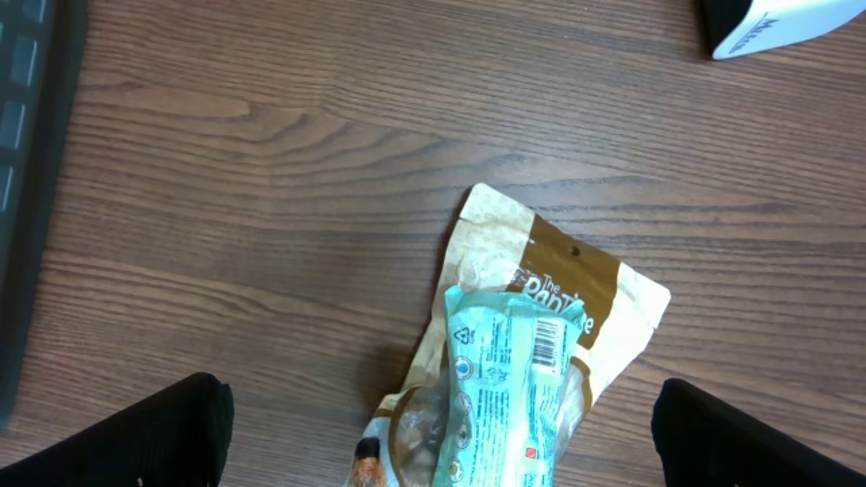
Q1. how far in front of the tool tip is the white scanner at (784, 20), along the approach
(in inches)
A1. Roughly 8.3 in

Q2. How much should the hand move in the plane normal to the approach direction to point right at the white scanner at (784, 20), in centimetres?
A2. 20.2 cm right, 7.8 cm up

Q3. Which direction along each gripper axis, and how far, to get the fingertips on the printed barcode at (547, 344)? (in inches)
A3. 2.5 in right, 3.3 in down, 4.8 in forward

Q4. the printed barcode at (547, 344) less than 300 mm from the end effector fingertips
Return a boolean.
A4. True

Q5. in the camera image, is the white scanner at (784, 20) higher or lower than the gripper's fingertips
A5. Higher

